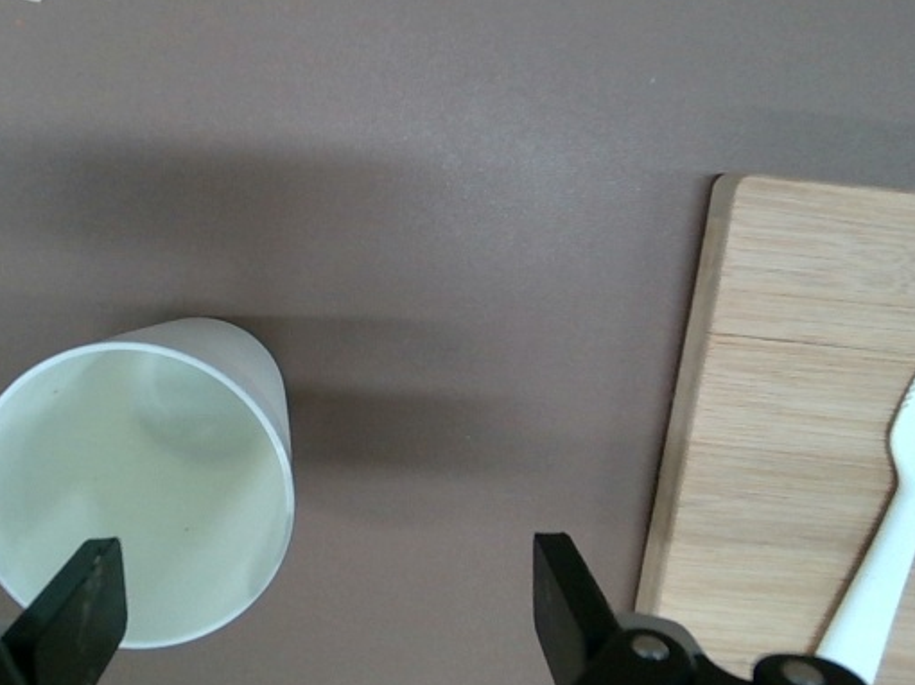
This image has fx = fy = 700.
Left or right: which way must the jaws travel to line up with the wooden cutting board at pixel (x=801, y=436)? Right, as far as I can tell.
Need to know: does aligning with the white plastic utensil at pixel (x=894, y=524) require a leftward move of the jaws? Yes or no? No
Report the distance the white plastic utensil at pixel (x=894, y=524) lies ahead of the fingertips along the gripper's heading. Around 6.4 cm to go.
